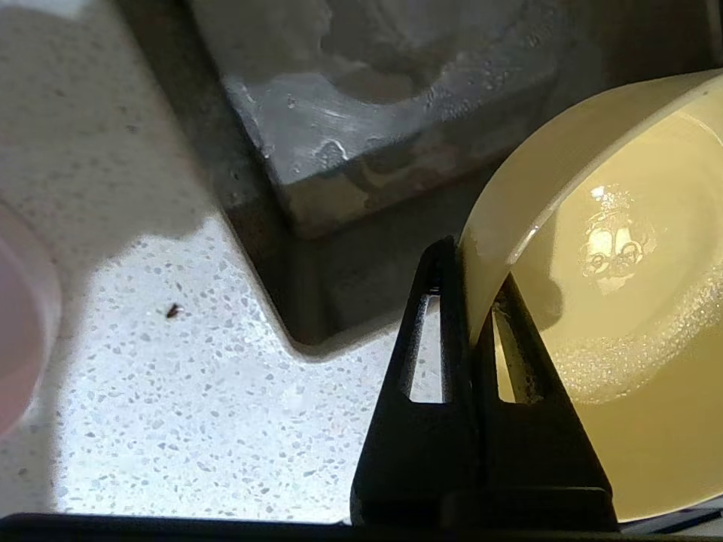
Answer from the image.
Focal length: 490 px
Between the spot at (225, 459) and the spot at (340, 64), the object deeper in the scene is the spot at (340, 64).
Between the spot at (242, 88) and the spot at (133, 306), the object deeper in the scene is the spot at (242, 88).
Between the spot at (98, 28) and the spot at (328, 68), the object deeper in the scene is the spot at (328, 68).
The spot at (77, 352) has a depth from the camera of 24 centimeters.
